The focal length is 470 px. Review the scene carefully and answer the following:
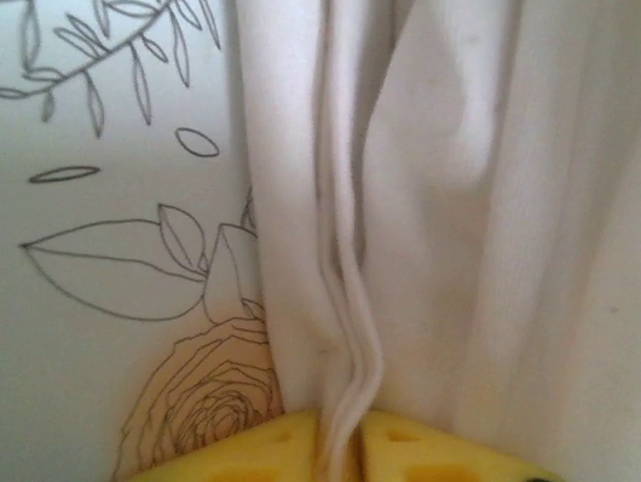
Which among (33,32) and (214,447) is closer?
(33,32)

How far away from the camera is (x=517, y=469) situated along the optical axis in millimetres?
65

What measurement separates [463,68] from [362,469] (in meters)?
0.07

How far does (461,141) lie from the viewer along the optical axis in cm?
7.6

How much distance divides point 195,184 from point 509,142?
4.9 cm

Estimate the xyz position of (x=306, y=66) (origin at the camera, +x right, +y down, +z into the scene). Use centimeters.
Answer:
(-0.2, -2.8, 7.7)

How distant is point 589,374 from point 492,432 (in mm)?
20

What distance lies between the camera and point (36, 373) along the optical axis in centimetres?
5.7

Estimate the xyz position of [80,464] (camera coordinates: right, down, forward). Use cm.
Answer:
(-3.2, 3.0, 6.3)

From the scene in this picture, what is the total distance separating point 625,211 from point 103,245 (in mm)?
72

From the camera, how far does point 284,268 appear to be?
81mm

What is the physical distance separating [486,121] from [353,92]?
0.88 inches

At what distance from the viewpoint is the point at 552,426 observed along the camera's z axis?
73 millimetres

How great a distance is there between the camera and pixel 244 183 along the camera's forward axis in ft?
0.25

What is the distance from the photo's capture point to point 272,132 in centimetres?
7.6

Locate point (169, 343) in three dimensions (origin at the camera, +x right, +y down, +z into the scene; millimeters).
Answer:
(-23, 15, 70)

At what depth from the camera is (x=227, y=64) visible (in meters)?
0.07

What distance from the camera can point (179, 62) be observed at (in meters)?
0.07

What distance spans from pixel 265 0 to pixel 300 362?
60 mm

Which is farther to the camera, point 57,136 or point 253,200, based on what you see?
point 253,200

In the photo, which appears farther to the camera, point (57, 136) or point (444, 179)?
point (444, 179)
